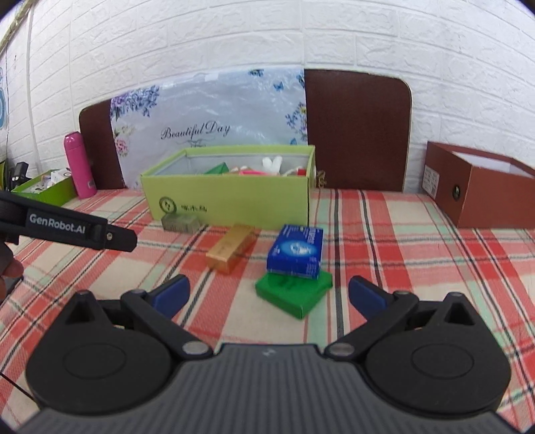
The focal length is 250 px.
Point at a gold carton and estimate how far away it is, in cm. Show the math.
Position in the image: (231, 247)
Endpoints: (221, 237), (243, 256)
Size in the image = √((243 - 221)² + (256 - 237)²) = 29 px
True size ≈ 3.7 cm
Distance from the camera = focal length · true size / size in the image = 250 · 3.7 / 29 = 31.9 cm
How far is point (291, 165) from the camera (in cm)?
46.5
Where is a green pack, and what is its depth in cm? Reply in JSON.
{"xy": [294, 292], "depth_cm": 23.5}
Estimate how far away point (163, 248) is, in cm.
33.9
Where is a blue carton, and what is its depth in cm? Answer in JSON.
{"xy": [296, 250], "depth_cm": 26.5}
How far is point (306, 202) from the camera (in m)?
0.33
